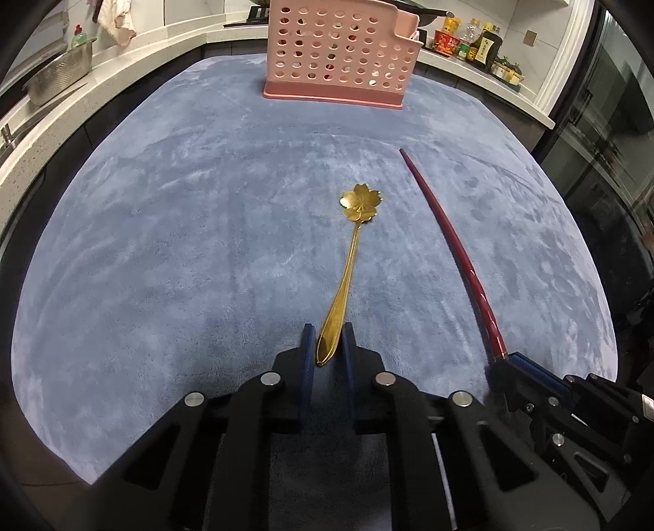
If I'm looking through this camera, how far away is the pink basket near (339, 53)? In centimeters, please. The pink basket near (339, 53) has a depth from the camera of 20.9 cm.
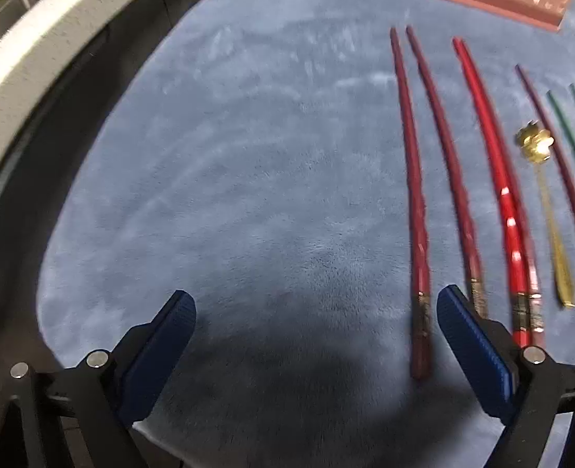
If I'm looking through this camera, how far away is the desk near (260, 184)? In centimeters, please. The desk near (260, 184) has a depth from the camera of 16.7 cm.
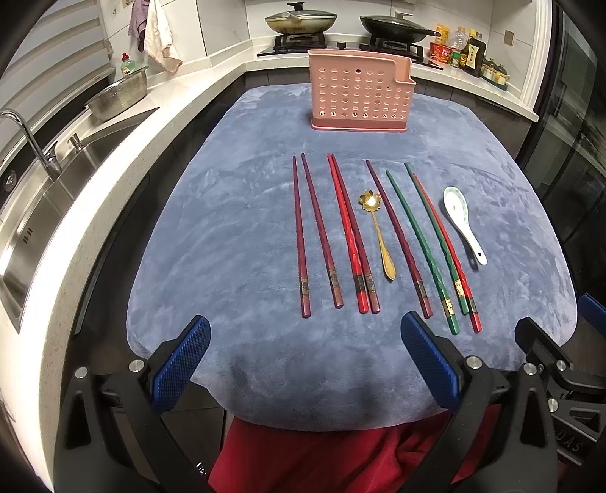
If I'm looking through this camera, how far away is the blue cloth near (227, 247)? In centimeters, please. The blue cloth near (227, 247) has a depth from the camera of 26.3 cm.
